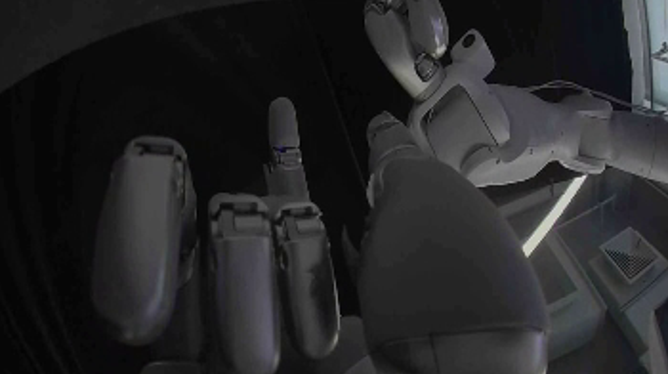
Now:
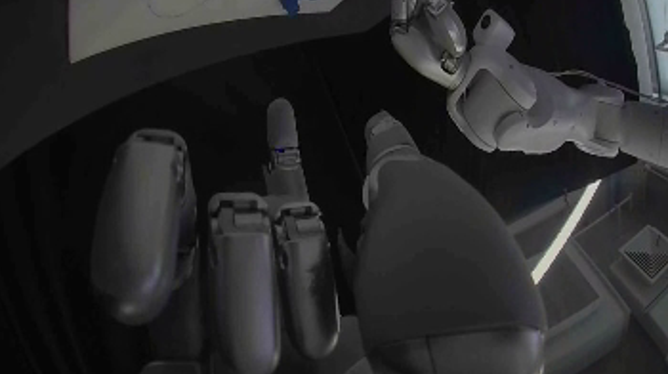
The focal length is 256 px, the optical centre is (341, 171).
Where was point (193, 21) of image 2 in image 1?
out of view
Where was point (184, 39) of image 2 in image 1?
out of view
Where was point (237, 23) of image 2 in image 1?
out of view
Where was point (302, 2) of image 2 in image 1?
out of view
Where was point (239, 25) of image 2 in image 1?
out of view
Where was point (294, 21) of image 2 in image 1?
out of view
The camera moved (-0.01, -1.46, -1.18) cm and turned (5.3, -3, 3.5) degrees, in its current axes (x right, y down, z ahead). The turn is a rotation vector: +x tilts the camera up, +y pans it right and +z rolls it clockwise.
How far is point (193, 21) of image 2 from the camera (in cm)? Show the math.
In image 1: out of view, so can't triangulate
Depth by eye ≈ 20.4 cm
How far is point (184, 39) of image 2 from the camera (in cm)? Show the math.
In image 1: out of view, so can't triangulate
Depth by eye ≈ 22.8 cm
